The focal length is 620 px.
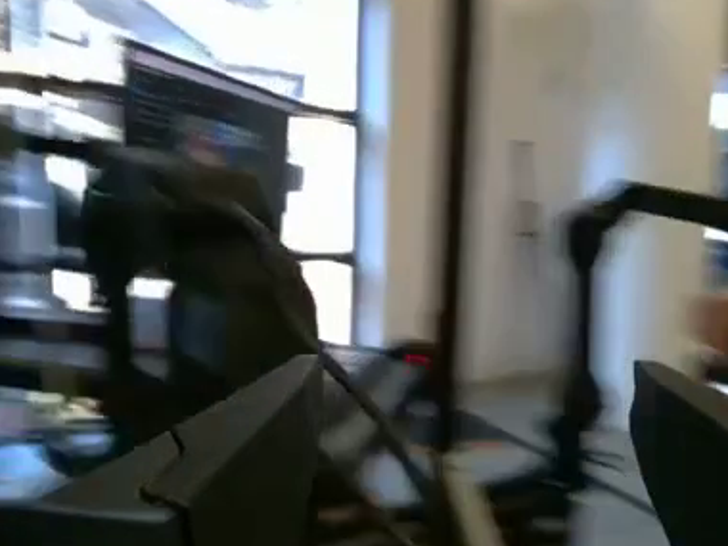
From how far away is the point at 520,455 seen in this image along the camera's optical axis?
2879 mm

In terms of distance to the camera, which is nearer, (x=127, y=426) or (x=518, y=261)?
(x=127, y=426)

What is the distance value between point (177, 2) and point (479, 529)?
3073 millimetres

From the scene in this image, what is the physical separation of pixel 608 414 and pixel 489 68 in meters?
2.80

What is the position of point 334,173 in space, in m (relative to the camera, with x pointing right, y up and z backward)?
(-0.163, 0.571, -3.593)

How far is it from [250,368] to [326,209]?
3.31m

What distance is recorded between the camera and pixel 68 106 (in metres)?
2.93

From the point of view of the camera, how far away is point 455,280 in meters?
0.72

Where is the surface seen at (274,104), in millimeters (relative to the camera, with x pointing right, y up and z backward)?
(-187, 360, -1347)

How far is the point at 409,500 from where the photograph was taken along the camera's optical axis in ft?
2.69

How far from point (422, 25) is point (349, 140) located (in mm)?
745

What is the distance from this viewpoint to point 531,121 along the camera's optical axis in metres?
3.47

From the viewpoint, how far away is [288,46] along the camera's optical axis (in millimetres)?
3365

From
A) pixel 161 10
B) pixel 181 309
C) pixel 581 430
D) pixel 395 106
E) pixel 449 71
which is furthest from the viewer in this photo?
pixel 395 106

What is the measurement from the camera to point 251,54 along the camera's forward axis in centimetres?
330.3

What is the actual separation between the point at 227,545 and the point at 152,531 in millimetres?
16

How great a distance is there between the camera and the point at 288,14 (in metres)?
3.33

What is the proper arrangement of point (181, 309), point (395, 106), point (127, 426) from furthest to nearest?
1. point (395, 106)
2. point (127, 426)
3. point (181, 309)

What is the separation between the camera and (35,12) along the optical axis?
2.85m

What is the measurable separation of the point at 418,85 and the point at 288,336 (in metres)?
3.28

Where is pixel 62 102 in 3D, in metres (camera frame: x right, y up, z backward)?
(-1.358, 0.772, -2.917)

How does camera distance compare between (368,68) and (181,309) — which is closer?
(181,309)

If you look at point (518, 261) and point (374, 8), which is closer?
point (374, 8)
